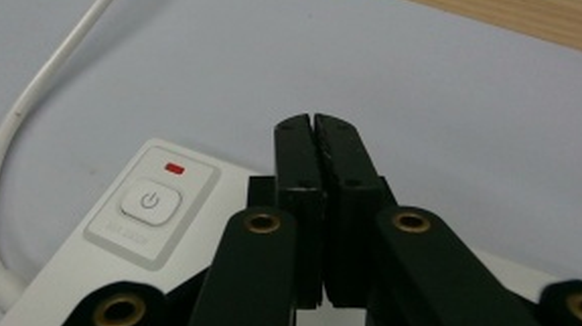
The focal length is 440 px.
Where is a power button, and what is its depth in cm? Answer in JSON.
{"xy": [153, 199], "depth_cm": 13.7}
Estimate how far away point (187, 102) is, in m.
0.20
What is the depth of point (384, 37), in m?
0.23
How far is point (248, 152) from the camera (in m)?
0.18
